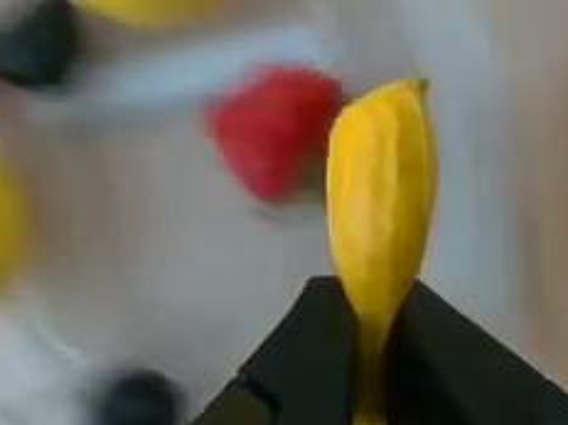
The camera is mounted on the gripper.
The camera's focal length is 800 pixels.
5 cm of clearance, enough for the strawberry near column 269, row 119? yes
